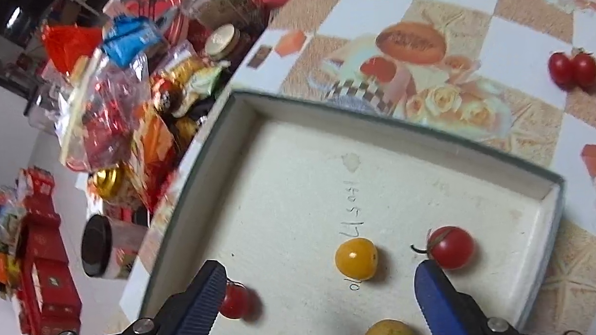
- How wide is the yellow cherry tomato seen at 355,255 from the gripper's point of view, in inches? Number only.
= 0.9
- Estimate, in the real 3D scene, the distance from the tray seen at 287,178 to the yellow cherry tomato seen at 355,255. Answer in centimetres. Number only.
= 7.3
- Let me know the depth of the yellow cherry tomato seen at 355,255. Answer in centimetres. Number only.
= 14.6
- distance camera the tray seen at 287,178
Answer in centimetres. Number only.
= 19.4
